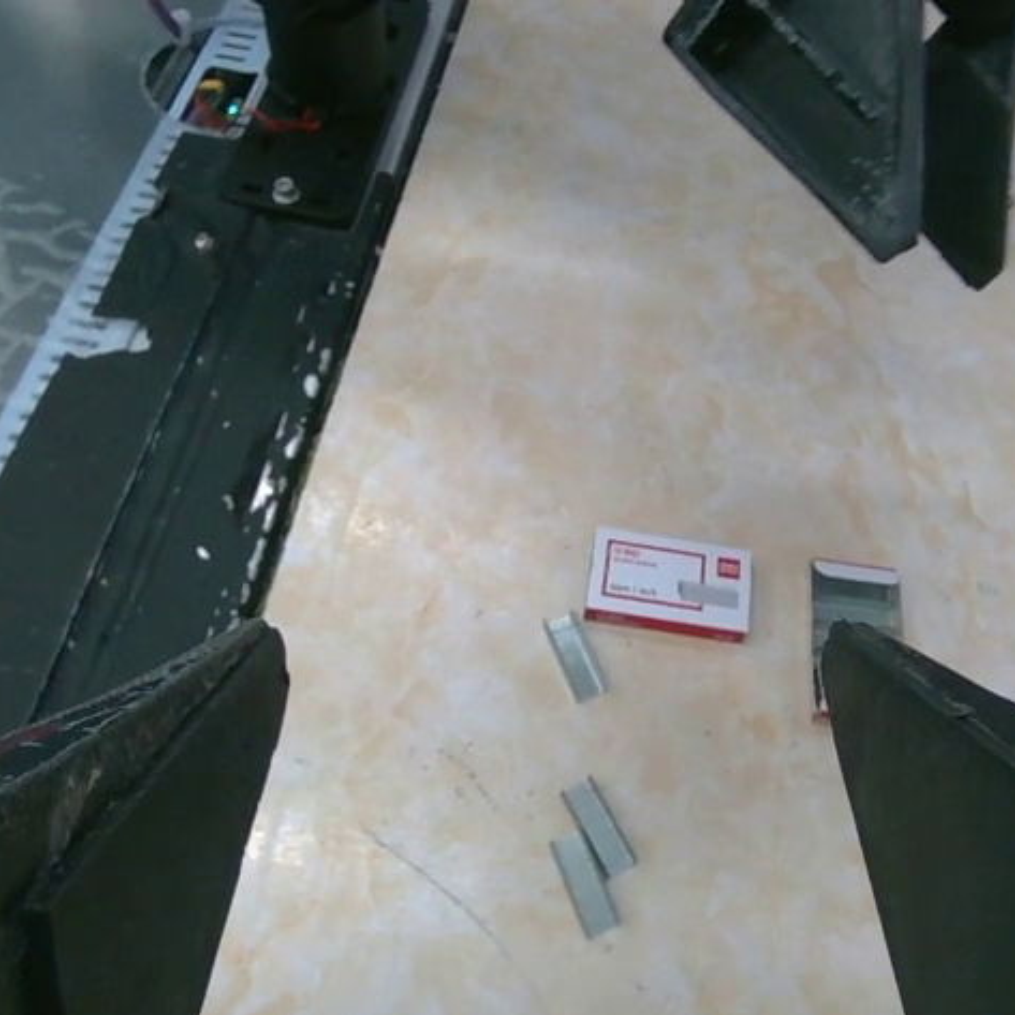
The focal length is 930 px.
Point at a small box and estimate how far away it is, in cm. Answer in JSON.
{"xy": [666, 584], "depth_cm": 39.1}
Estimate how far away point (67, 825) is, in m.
0.09
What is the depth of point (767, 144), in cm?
24.8
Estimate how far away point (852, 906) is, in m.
0.35
